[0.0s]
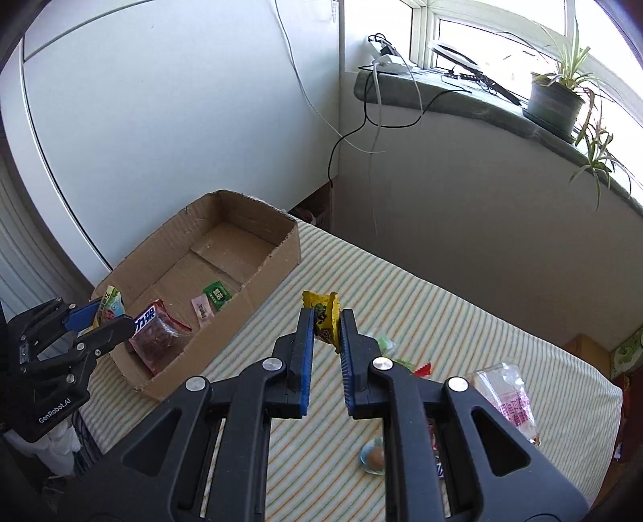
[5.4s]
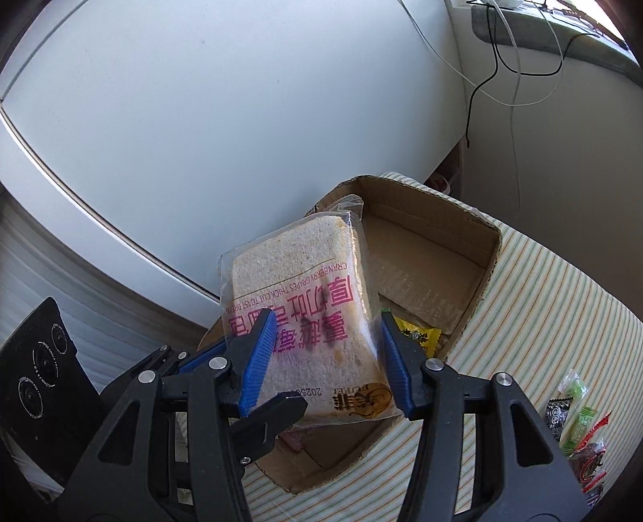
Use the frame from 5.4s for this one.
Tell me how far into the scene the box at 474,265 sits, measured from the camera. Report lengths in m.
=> 0.205 m
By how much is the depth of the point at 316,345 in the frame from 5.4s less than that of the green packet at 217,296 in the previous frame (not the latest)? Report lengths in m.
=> 0.174 m
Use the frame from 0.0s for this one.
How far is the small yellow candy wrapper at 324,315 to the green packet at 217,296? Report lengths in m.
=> 0.206 m
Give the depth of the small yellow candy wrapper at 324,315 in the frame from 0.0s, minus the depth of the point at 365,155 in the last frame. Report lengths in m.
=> -0.198 m
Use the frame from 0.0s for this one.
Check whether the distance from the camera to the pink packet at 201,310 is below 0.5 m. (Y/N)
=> Y
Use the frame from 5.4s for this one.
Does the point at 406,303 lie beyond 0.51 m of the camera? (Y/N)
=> N
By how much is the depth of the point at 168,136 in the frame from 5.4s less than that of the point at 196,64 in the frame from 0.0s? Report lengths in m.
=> 0.083 m
